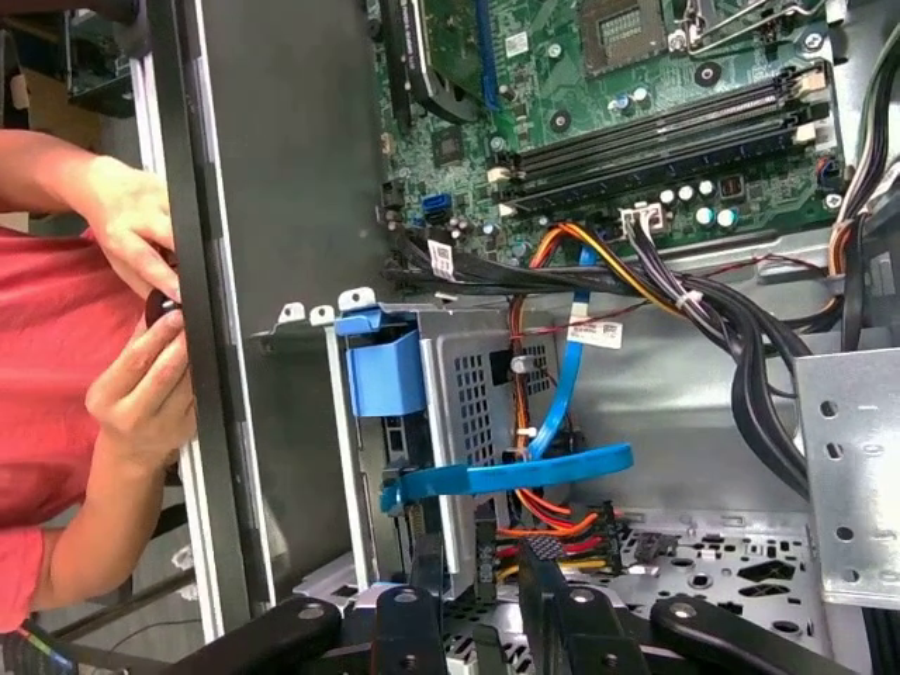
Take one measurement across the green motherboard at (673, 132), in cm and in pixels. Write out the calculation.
True span: about 25.0 cm
Edges: (383, 132), (833, 132)
Span in pixels = 833 - 383 = 450 px
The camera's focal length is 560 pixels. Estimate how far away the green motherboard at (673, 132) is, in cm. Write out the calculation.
Distance = focal length * true span / span in pixels = 560 * 25.0 / 450 = 31.1 cm
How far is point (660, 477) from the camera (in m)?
0.311
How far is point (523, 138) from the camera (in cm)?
32.0
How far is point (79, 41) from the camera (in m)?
1.837
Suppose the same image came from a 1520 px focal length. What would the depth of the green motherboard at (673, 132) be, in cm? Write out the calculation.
Distance = focal length * true span / span in pixels = 1520 * 25.0 / 450 = 84.4 cm
